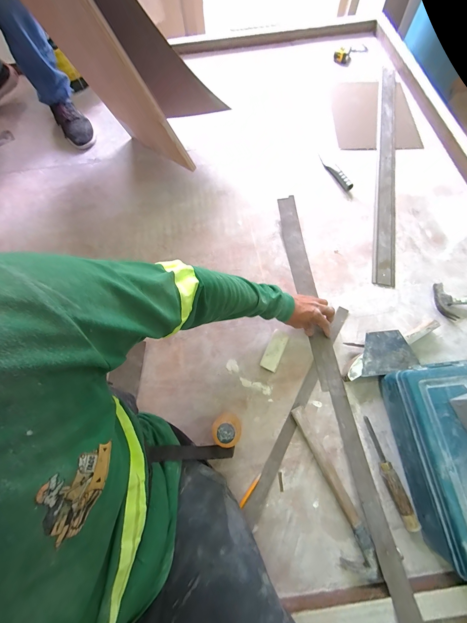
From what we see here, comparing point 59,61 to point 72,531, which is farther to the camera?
point 59,61

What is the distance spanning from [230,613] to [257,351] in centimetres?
43.6

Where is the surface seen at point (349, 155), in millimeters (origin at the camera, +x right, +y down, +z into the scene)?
(399, -537, 873)

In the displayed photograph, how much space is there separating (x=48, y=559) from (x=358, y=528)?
54.9 cm

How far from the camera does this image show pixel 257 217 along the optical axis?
794 mm

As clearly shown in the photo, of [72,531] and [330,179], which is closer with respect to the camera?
[72,531]

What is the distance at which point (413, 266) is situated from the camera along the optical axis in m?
0.721

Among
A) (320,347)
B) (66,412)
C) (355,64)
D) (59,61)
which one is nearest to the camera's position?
(66,412)

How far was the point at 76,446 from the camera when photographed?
0.631 ft

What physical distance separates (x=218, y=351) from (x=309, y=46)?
4.587 feet

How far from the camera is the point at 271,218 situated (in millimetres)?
784

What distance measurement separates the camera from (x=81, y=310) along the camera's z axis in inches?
7.43

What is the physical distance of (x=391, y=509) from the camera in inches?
20.52

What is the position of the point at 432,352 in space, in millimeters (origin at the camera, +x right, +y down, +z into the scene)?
(499, 103, 634)

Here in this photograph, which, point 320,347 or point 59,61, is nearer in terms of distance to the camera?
point 320,347

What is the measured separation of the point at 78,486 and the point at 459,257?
981 mm

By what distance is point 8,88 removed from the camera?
1.004m

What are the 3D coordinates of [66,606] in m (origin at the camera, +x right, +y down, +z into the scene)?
(-0.140, 0.248, 0.213)

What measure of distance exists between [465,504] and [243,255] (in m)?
0.692

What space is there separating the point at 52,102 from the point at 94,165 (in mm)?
249

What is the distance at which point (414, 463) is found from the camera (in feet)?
1.628

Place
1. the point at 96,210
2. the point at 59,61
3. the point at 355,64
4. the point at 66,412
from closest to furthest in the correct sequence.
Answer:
the point at 66,412
the point at 96,210
the point at 59,61
the point at 355,64

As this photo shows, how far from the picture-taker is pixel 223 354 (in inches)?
25.43
